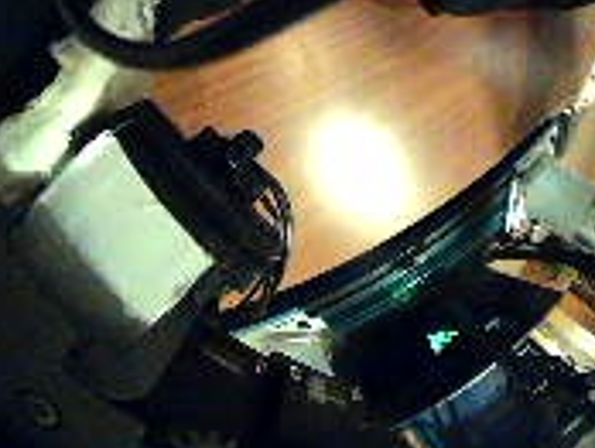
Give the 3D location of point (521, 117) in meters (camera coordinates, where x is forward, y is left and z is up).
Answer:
(0.170, -0.198, 0.066)

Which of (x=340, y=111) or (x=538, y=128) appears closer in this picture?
(x=340, y=111)

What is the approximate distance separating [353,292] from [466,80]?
0.901ft

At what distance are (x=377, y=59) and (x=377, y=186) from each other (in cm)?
7.7

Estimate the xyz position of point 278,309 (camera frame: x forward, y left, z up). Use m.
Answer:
(0.333, 0.022, -0.104)

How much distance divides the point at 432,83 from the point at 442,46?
0.90 inches

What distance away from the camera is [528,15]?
10.7 cm

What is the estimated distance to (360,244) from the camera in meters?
0.189

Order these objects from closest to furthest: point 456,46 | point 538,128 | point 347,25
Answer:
point 347,25 < point 456,46 < point 538,128

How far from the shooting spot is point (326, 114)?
0.378ft

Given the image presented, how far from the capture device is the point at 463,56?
4.48 inches

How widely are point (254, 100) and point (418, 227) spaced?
0.289 meters

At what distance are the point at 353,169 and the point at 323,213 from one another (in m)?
0.032

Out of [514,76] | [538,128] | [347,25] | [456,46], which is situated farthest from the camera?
[538,128]

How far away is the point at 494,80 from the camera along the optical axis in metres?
0.134

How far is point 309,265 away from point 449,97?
5.53 inches

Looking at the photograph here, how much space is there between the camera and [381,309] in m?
0.409

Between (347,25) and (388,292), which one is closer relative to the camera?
(347,25)

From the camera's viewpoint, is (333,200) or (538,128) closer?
(333,200)

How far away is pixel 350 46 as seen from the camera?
0.095 metres

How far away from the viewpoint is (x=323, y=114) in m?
0.115

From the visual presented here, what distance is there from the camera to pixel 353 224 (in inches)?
6.78

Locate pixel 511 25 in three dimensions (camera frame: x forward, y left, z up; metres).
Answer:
(0.109, -0.156, 0.115)
